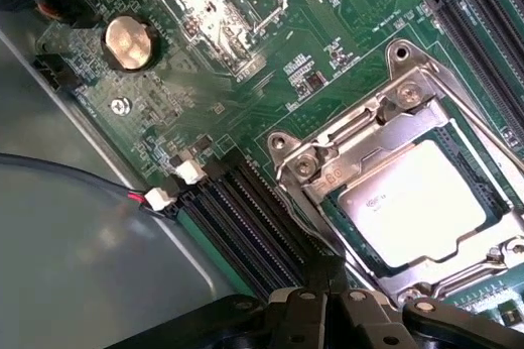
the round coin battery located at column 131, row 39 grasp width ... 0.8 in
camera depth of the cpu located at column 424, row 203 ... 5.7 in
the round coin battery located at column 131, row 39 observed depth ... 6.0 in
